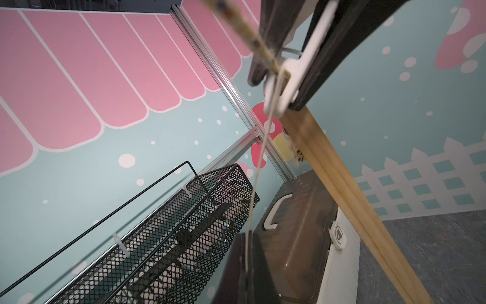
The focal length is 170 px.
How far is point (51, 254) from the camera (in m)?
0.26
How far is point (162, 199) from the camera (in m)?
0.39
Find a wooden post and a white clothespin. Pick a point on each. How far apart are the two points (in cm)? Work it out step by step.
Wooden post: pixel (362, 220), depth ≈ 18.6 cm
White clothespin: pixel (297, 67), depth ≈ 8.7 cm
Difference across the image ≈ 15.1 cm
Depth difference = 18.6 − 8.7 = 9.9 cm
Distance = √(difference across the image² + depth difference²) = √(15.1² + 9.9²) = 18.1 cm
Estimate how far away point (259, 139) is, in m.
0.64
